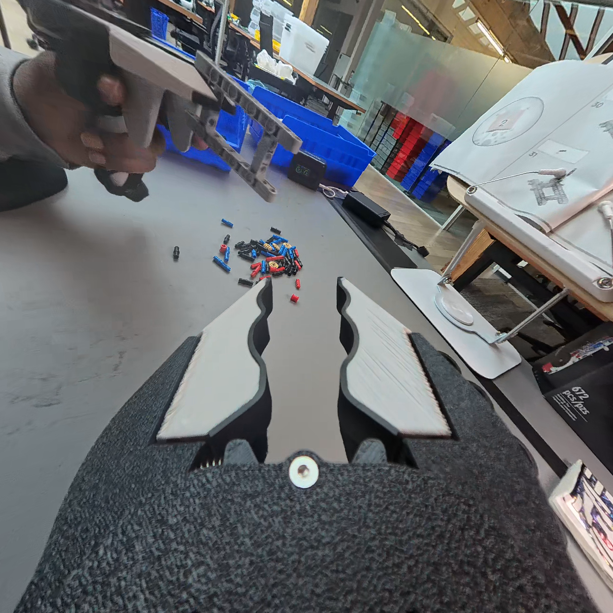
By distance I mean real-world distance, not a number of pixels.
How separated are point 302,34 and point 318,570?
491.0 cm

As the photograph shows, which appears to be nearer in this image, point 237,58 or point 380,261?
point 380,261

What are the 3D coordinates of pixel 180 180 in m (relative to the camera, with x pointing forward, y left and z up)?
(0.386, 0.189, 0.190)

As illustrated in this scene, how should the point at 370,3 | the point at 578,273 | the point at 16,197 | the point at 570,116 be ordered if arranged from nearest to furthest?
the point at 16,197 < the point at 578,273 < the point at 570,116 < the point at 370,3

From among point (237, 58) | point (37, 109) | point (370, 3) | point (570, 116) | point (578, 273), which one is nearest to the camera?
point (37, 109)

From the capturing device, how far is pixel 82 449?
0.144 metres

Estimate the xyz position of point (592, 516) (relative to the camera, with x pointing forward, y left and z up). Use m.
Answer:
(0.245, -0.273, -0.201)

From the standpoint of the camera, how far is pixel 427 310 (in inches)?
16.29

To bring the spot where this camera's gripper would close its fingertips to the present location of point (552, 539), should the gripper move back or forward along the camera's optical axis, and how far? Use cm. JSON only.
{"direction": "back", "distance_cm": 10.6}

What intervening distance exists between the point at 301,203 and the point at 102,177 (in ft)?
1.121

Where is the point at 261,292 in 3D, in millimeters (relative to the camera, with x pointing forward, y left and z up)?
(119, 21, 7)

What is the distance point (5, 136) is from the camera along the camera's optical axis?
20.9 centimetres

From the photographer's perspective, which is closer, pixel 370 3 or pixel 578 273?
pixel 578 273

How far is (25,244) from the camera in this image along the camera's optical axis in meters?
0.214

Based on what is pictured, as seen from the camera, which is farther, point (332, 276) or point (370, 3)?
point (370, 3)

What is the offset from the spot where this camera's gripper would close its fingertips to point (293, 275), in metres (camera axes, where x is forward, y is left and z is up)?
(0.187, 0.017, 0.027)

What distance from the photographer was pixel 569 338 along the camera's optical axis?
168.3cm

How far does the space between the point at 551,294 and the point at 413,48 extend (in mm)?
5025

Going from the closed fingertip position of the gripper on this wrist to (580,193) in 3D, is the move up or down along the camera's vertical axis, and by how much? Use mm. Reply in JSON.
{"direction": "up", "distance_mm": 112}

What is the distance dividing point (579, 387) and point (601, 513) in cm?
15.5

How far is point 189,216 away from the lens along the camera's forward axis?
33.3 cm

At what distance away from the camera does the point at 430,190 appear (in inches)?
180.32

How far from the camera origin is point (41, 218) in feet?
0.784

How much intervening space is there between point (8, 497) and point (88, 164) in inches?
9.72

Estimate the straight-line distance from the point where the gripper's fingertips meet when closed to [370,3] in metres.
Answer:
7.461

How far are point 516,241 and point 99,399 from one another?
1.513 feet

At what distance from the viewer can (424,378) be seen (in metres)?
0.077
